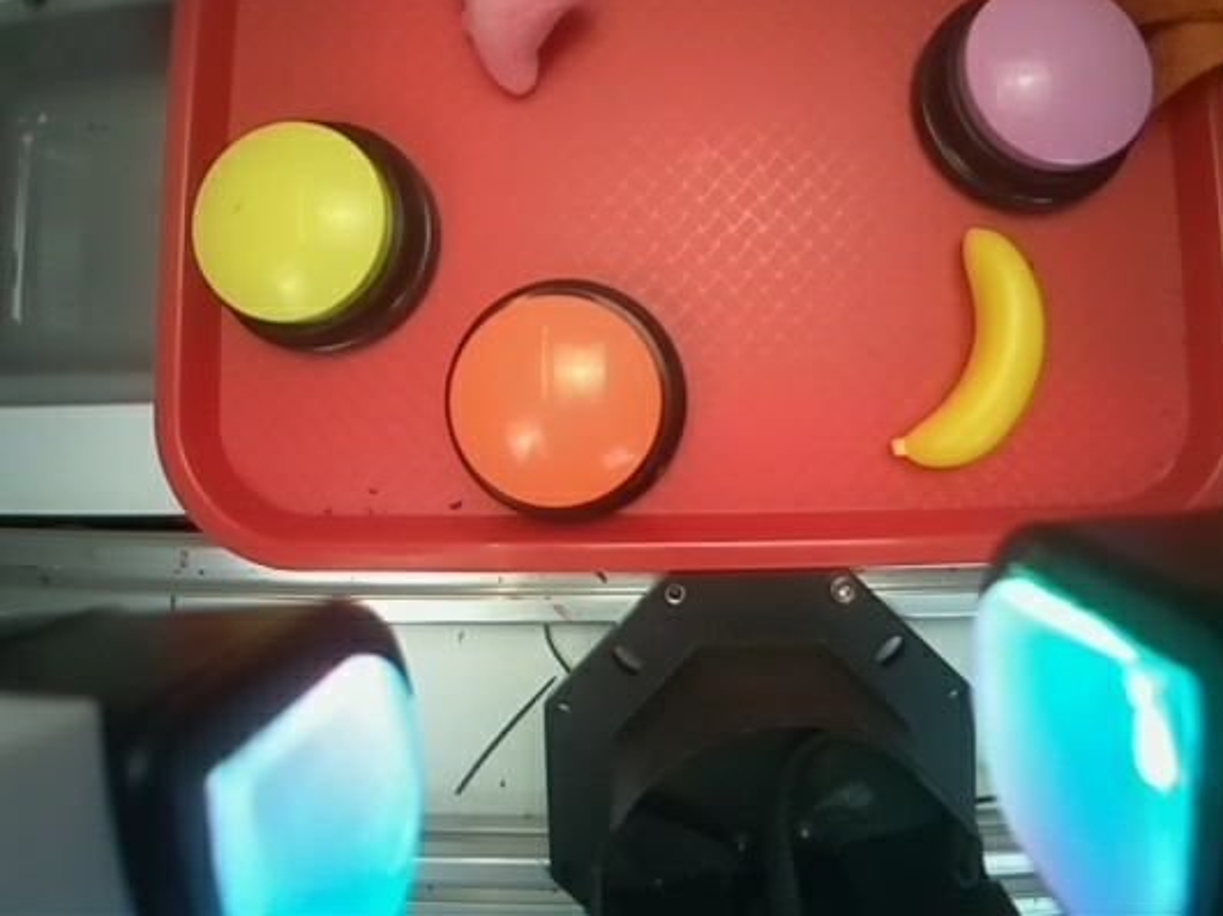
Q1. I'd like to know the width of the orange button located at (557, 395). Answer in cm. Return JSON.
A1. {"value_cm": 8.2}

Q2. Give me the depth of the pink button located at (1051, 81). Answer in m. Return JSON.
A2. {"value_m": 0.261}

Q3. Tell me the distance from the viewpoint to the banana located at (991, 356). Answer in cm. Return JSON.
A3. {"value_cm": 27.2}

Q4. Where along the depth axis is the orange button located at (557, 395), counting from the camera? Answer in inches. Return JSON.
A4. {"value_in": 10.1}

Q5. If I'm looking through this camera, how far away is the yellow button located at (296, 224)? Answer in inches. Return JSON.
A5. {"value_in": 10.2}

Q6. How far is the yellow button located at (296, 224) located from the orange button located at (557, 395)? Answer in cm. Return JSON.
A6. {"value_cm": 11.0}

